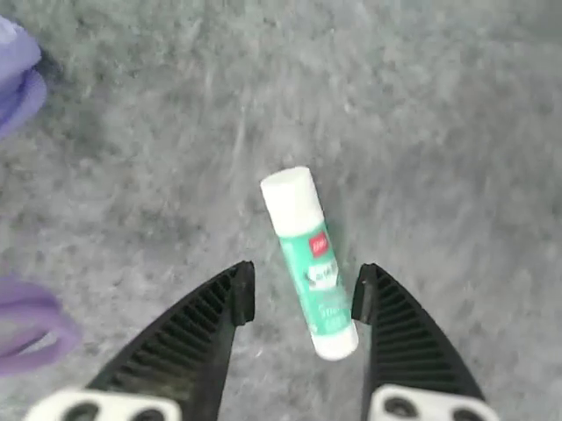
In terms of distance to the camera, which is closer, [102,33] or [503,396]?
[102,33]

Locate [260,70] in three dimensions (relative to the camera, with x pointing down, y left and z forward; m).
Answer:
(-0.054, 0.012, 0.153)

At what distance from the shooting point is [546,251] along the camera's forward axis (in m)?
0.179

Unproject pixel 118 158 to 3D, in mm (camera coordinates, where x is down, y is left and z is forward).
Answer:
(-21, 69, 160)

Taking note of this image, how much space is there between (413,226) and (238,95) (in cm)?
9.2

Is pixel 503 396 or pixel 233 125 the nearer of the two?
pixel 233 125

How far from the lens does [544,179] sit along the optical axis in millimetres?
169

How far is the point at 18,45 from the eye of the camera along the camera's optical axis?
13.9 centimetres

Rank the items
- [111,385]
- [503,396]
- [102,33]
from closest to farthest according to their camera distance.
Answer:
[111,385]
[102,33]
[503,396]

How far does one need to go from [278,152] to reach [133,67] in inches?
2.50

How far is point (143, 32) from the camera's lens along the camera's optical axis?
0.147m

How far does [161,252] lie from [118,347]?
54 mm

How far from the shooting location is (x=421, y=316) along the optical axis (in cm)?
10.5

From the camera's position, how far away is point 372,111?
0.159 m

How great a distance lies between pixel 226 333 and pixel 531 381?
0.581 ft

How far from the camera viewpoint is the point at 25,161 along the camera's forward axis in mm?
159

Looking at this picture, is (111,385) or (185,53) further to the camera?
(185,53)

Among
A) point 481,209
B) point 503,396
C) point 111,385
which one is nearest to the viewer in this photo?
point 111,385

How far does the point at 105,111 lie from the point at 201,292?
0.286 ft

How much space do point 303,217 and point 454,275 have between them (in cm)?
8.0

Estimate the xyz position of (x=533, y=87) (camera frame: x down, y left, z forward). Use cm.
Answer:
(-4.9, -9.7, 15.8)

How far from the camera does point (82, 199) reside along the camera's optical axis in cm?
16.4

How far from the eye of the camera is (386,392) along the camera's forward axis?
0.256 feet
